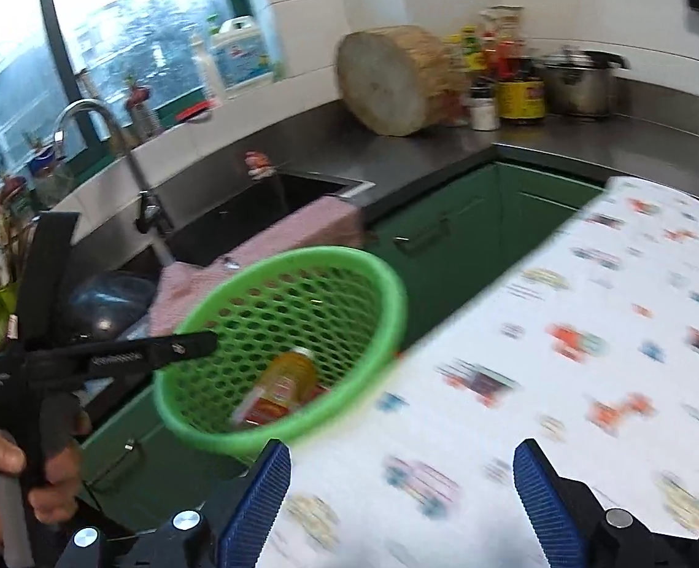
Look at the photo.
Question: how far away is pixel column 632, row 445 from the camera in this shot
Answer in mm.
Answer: 172 millimeters, roughly.

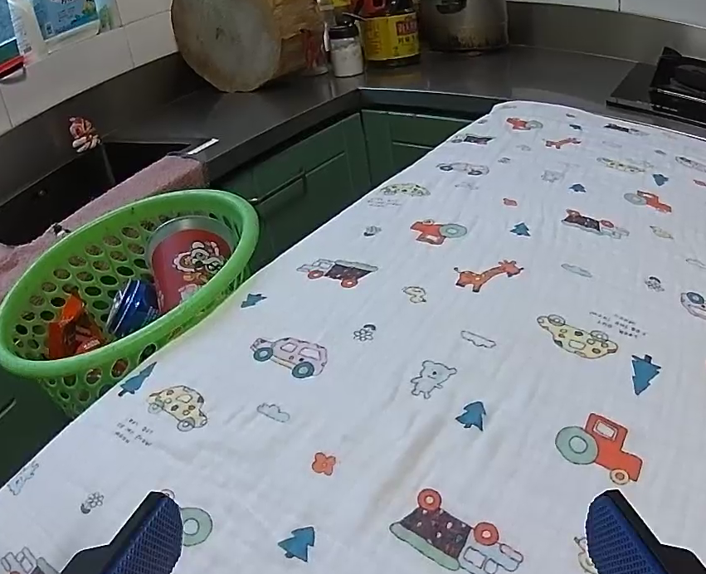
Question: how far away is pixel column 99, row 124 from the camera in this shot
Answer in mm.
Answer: 1002 millimeters, roughly.

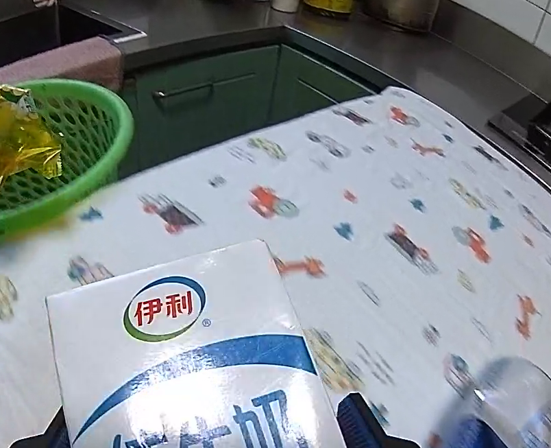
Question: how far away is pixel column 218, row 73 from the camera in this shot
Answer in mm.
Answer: 779 millimeters, roughly.

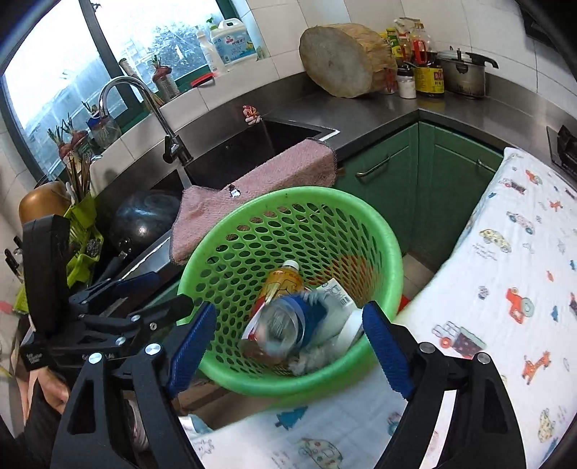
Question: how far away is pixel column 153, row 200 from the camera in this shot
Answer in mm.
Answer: 523 millimeters, roughly.

